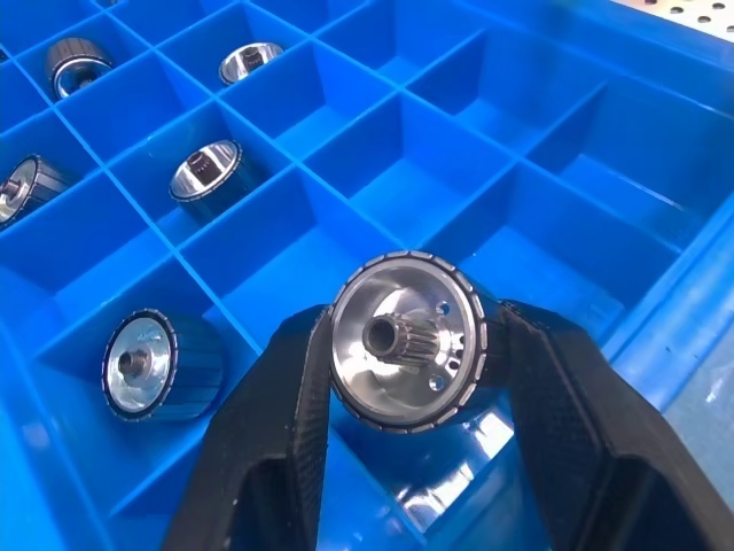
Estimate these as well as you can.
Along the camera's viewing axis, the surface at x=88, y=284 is 18.5 centimetres out.
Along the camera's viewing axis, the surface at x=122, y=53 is 24.2 centimetres out.
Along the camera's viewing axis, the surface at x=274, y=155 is 16.9 centimetres out.
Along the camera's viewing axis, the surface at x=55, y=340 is 13.9 centimetres out.
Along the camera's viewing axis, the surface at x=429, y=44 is 21.1 centimetres out.
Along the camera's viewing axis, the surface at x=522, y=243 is 16.4 centimetres out.
